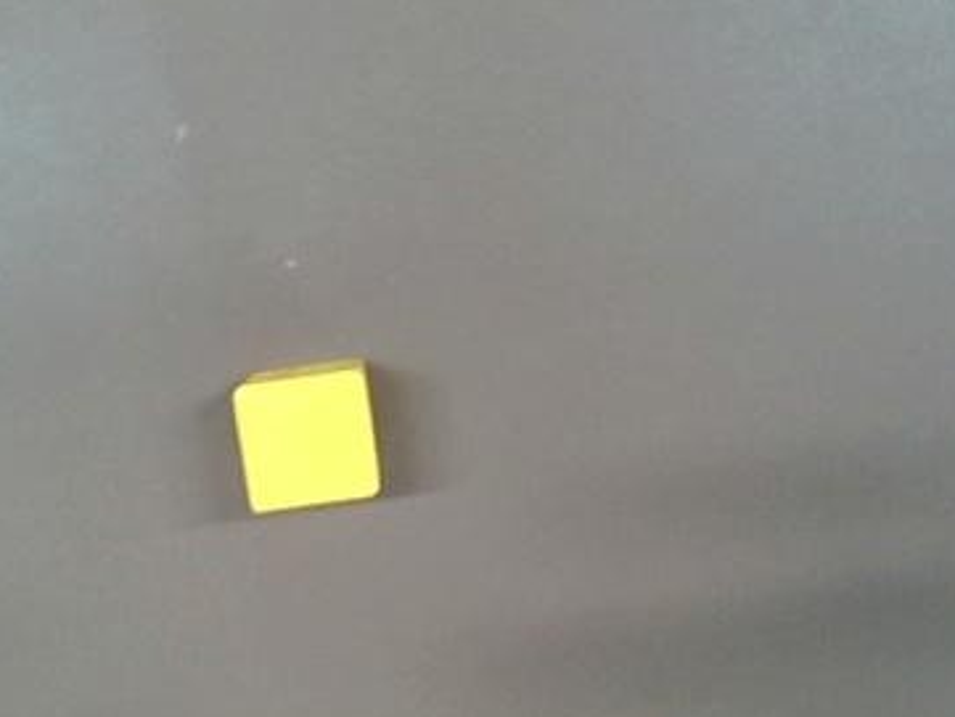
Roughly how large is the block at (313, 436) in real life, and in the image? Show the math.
Physical span ≈ 5.4 cm
Edge pixels: (238, 447), (379, 427)
Span in the image = √((379 - 238)² + (447 - 427)²) = 142 px
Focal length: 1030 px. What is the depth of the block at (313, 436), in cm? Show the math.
Depth = focal length · physical span / span in the image = 1030 · 5.4 / 142 = 39.2 cm
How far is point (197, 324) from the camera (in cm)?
43.0
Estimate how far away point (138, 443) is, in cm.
43.9
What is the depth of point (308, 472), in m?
0.390
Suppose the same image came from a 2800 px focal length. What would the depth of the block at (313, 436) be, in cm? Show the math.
Depth = focal length · physical span / span in the image = 2800 · 5.4 / 142 = 106.5 cm
